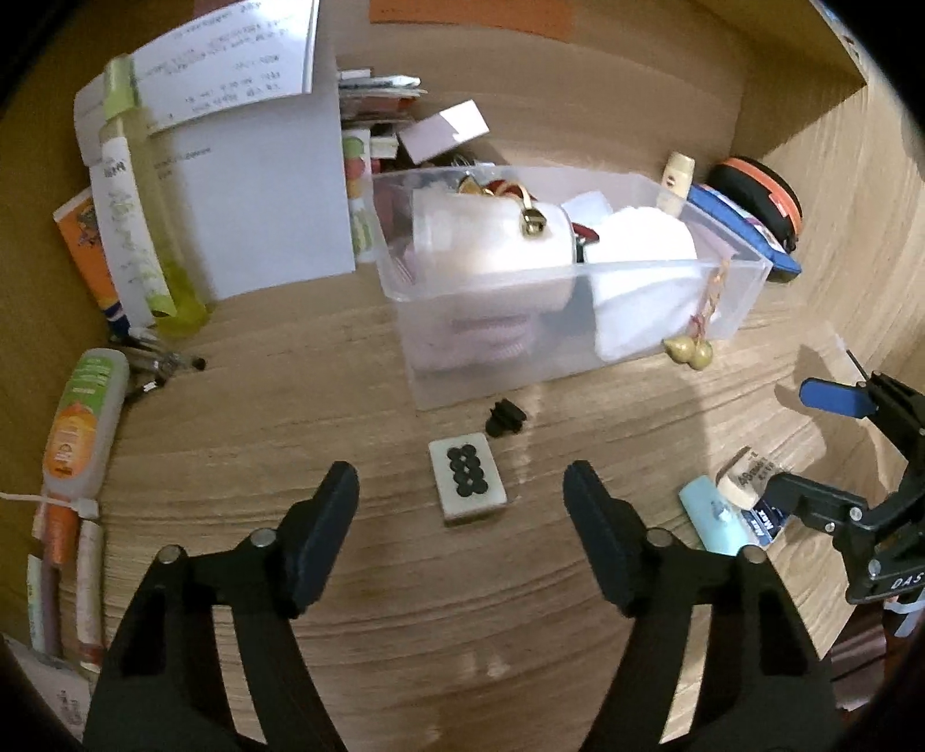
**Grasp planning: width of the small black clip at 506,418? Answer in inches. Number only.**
0.7

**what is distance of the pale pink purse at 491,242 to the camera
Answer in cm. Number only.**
12.8

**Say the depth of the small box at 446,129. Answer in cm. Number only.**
24.5

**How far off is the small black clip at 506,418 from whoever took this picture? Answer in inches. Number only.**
6.5

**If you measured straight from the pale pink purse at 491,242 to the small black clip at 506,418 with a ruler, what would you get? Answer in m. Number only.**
0.081

